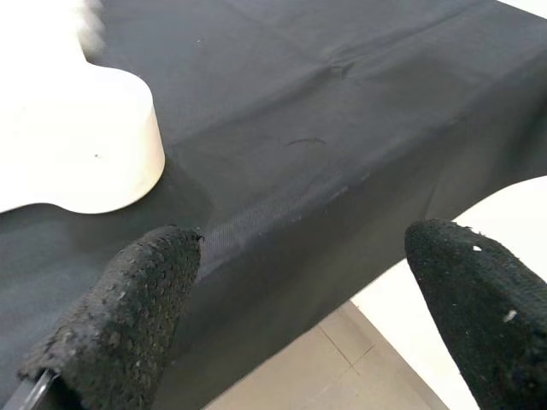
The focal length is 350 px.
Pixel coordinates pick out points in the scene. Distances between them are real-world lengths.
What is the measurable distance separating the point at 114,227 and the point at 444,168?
0.829 feet

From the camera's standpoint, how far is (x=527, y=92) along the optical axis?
1.041ft

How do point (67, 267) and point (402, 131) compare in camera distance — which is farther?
point (402, 131)

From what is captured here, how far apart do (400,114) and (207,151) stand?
6.09 inches

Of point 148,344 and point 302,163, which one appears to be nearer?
point 148,344

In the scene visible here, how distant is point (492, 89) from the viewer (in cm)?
30.2

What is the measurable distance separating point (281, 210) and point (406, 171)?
0.350ft

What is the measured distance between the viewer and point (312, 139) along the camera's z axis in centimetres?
25.7

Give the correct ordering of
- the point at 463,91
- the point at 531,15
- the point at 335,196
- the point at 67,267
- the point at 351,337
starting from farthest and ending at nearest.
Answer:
the point at 351,337 → the point at 531,15 → the point at 463,91 → the point at 335,196 → the point at 67,267

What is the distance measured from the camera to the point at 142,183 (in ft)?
0.702

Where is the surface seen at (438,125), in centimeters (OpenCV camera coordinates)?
(12.8, -6.2, 27.4)

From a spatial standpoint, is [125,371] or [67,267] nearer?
[125,371]

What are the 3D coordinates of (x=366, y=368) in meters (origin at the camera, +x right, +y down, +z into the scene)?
(0.200, 0.364, 0.774)

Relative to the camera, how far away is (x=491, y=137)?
30.9 cm

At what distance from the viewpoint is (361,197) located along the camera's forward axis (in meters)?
0.240

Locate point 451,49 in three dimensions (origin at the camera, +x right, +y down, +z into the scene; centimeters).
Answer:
(17.1, -15.2, 33.7)

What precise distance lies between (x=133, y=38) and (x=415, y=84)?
0.860ft

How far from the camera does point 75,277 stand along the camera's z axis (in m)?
0.181

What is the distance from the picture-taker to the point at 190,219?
211 millimetres

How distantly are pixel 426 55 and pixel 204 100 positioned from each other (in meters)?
0.214

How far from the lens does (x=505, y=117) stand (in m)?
0.309

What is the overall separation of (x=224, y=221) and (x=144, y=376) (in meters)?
0.147

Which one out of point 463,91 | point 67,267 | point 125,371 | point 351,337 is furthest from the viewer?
point 351,337
